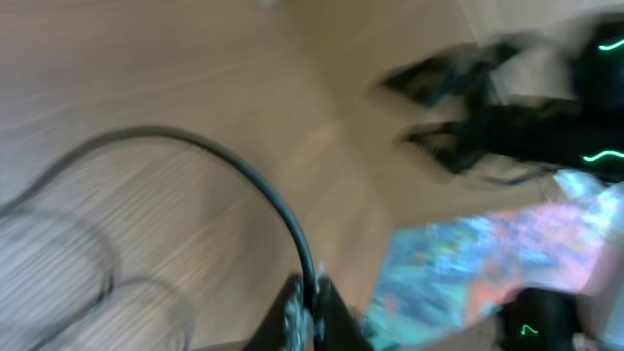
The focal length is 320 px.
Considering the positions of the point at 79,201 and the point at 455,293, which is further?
the point at 455,293

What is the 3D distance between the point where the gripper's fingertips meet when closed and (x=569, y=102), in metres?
0.277

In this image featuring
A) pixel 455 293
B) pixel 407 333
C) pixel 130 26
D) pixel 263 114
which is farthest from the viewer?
pixel 407 333

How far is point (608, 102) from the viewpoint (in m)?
0.230

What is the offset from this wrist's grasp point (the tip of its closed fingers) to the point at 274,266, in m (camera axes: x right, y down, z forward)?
(-0.069, 0.131, 0.482)

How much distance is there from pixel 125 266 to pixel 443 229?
0.907 metres

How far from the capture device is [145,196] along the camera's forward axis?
1.400 ft

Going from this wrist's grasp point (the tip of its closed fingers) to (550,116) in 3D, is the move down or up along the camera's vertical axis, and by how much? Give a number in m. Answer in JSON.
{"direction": "up", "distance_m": 0.083}

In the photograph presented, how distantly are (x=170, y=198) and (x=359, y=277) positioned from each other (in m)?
0.518

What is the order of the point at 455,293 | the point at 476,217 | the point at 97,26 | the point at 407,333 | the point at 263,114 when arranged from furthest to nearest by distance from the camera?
the point at 407,333, the point at 455,293, the point at 476,217, the point at 263,114, the point at 97,26

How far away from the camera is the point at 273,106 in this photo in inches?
28.00

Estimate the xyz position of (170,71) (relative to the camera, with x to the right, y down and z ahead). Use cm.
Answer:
(-23.4, -17.1, 51.6)

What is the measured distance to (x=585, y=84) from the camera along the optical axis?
0.771 ft

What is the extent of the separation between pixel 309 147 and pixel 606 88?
0.598 meters

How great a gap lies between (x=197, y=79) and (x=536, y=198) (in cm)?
89.8

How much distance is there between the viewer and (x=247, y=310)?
503 millimetres

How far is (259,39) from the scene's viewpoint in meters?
0.744

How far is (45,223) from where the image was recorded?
1.091ft

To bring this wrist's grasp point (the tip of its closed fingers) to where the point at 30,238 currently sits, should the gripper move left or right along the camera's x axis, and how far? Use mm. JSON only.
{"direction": "left", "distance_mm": 288}

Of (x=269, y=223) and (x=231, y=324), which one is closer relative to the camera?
(x=231, y=324)

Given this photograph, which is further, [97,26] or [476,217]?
[476,217]

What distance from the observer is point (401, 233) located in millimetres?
1086

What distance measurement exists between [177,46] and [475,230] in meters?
0.936

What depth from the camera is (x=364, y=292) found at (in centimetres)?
79.6

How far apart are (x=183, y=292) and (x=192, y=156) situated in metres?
0.206

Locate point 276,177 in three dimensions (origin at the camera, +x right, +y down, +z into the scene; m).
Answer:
(-0.075, 0.003, 0.652)

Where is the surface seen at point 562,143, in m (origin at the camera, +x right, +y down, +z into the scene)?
(0.201, -0.026, 0.253)
